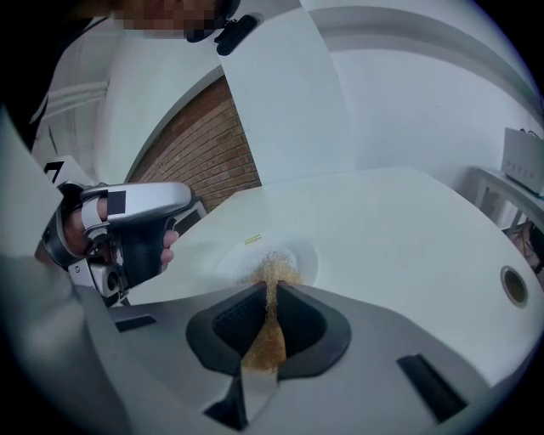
From where the picture was taken, the surface at (235, 207) is about 43.6cm away.
The Euclidean distance from the surface at (228, 211) to the surface at (305, 195) measures 26.2cm.
From the lens, the surface at (318, 237) is about 20.8cm away.
The surface at (357, 292) appears at a camera distance of 11.6cm.
Comparing the surface at (228, 211) with the surface at (202, 200), the nearer to the camera is the surface at (228, 211).
